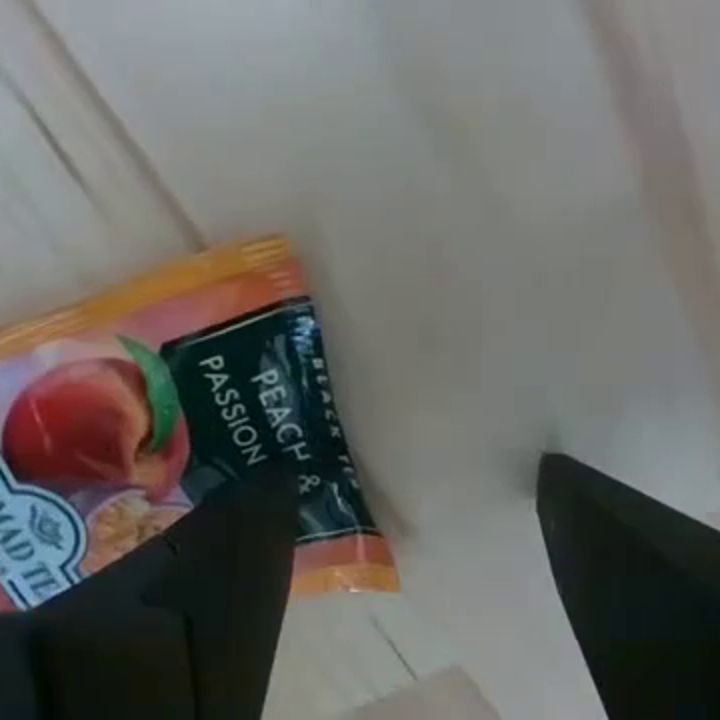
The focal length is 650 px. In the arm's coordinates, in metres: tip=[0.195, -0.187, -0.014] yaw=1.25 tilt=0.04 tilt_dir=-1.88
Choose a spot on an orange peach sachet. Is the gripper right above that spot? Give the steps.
Orange peach sachet: at (117, 481)
Spot straight below the gripper: (419, 473)
Error right in the image ≈ -0.049 m
Error up in the image ≈ 0.001 m
Image right, in the arm's axes = (cos(yaw), sin(yaw)) = (cos(1.25), sin(1.25)) = (0.315, 0.949)
Image up, in the arm's axes = (-sin(yaw), cos(yaw)) = (-0.949, 0.315)
Move = error right × image right + error up × image up = -0.049 × (0.315, 0.949) + 0.001 × (-0.949, 0.315) = (-0.016, -0.046) m
Goal = tip + move = (0.195, -0.187) + (-0.016, -0.046) = (0.179, -0.233) m
Length of the move = √((-0.016)² + (-0.046)²) = 0.049 m
Lined up (within 0.02 m)? 0.049 ≥ 0.02, so no
